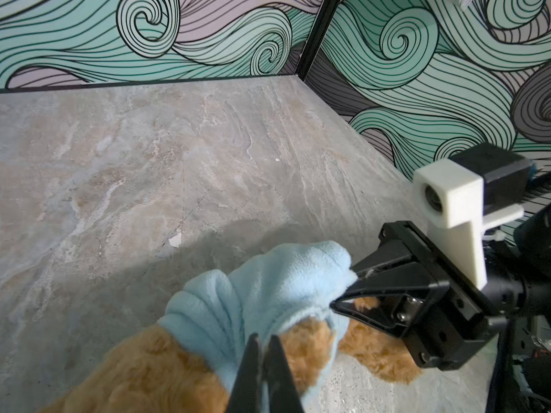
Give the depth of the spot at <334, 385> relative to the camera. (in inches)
10.2 in
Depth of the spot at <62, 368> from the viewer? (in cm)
18.1 cm
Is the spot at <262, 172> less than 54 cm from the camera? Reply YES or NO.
YES
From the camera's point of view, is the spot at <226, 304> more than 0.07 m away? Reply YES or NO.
YES
